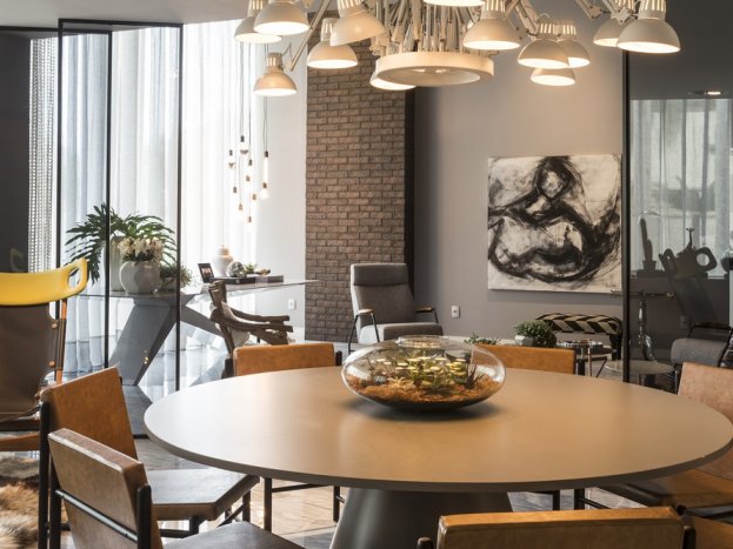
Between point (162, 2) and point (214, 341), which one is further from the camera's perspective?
point (214, 341)

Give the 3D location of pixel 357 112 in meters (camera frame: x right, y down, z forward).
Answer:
(-0.10, -1.64, 8.91)

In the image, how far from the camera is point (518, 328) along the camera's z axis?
217 inches

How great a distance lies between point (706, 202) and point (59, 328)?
10.6 ft

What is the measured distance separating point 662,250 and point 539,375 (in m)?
1.76

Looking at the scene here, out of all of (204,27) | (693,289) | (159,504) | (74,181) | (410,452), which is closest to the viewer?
(410,452)

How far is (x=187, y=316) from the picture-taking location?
7015 mm

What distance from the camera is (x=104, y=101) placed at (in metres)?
4.96

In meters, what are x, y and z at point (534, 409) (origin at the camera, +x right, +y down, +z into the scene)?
(0.44, 0.35, 2.28)

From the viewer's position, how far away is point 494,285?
8.49m

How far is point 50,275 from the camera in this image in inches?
180

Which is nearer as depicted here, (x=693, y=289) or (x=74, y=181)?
(x=693, y=289)

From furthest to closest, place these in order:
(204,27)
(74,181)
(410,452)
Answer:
(204,27)
(74,181)
(410,452)

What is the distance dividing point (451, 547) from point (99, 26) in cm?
443

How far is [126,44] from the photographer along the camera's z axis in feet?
16.3

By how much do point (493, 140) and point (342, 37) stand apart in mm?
6257

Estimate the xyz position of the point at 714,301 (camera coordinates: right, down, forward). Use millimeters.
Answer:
(1595, 124, 4016)

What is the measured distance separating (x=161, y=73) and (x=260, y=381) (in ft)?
9.39

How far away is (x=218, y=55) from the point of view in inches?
388

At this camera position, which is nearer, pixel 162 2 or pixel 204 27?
pixel 162 2

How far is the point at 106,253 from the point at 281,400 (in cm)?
293

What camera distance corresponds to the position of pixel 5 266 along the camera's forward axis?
5.54 m

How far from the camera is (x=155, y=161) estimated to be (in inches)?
197
